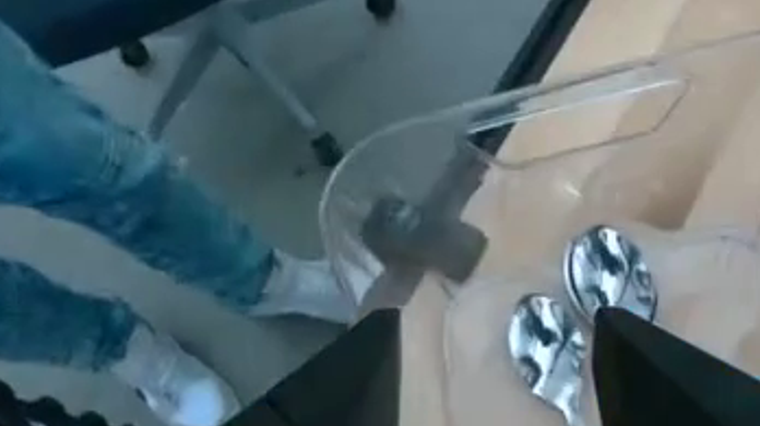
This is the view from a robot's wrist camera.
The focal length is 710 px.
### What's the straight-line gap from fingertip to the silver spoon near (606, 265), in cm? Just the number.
17.8

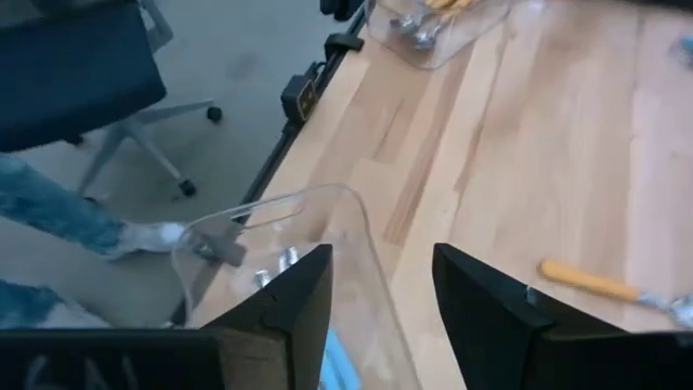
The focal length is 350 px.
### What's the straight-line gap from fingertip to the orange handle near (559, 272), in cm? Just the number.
35.1

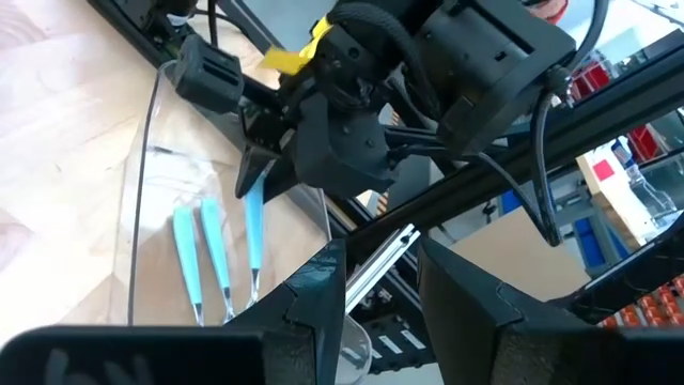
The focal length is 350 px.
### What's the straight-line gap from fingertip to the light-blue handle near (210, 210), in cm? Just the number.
27.3

